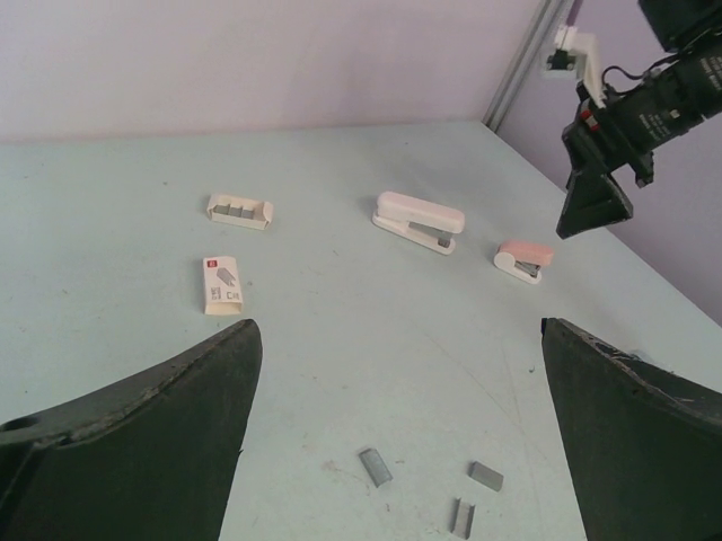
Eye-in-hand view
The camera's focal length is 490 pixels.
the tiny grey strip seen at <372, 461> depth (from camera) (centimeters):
36.9
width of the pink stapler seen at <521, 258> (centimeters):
5.7
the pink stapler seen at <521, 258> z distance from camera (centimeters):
59.4
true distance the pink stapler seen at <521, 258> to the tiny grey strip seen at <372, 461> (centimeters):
32.3
